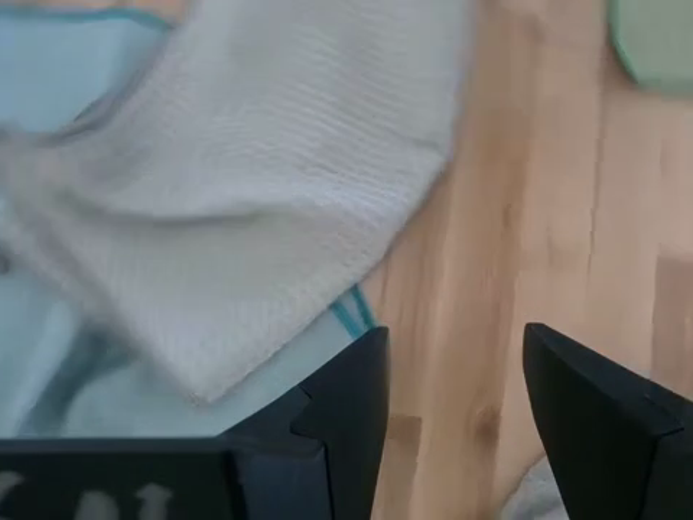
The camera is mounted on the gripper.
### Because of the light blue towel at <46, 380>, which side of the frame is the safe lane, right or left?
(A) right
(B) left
(A)

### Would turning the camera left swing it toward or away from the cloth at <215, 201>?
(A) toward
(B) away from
(A)

